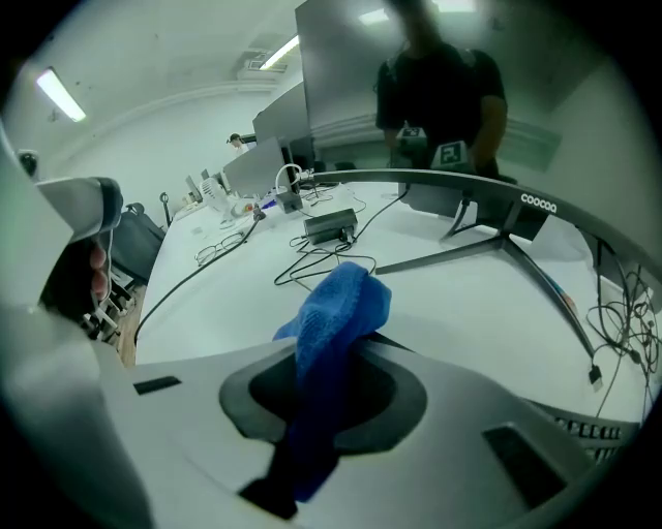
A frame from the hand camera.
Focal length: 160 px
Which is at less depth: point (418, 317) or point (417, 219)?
point (418, 317)

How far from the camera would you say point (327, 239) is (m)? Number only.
0.285

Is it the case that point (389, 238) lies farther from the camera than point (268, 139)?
no

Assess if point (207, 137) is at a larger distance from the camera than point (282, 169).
yes

